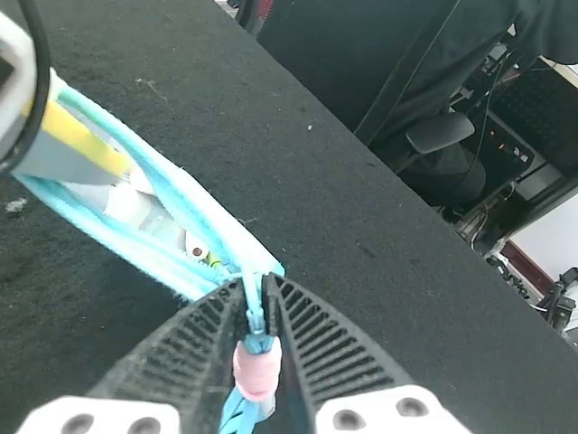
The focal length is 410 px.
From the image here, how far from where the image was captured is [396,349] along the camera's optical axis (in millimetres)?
339

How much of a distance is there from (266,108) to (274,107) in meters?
0.010

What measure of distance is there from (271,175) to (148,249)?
0.790 ft

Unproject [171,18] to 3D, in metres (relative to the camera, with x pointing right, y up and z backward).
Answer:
(-0.126, 0.219, -0.461)

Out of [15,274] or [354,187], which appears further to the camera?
[354,187]

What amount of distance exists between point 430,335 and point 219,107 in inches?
11.57

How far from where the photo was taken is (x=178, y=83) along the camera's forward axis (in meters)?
0.407

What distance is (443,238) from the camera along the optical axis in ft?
1.447

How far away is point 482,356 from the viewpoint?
37.1 centimetres

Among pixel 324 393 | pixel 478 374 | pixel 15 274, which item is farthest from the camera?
pixel 478 374

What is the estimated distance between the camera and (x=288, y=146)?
16.62 inches

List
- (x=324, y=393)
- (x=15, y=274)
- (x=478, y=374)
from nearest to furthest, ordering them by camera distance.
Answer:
(x=324, y=393)
(x=15, y=274)
(x=478, y=374)

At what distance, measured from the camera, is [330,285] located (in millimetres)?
348

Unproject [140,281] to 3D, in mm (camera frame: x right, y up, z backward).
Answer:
(-98, -46, -283)

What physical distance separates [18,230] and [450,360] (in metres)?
0.349

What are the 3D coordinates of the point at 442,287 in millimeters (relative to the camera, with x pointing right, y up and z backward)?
(154, -71, -399)

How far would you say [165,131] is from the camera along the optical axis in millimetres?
367

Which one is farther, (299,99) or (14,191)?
(299,99)

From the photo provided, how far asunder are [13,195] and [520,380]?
1.451 feet

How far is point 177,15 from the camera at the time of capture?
0.468 m

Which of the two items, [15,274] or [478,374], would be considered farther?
[478,374]

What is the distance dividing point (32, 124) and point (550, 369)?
18.41 inches

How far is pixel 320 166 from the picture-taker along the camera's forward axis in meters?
0.425
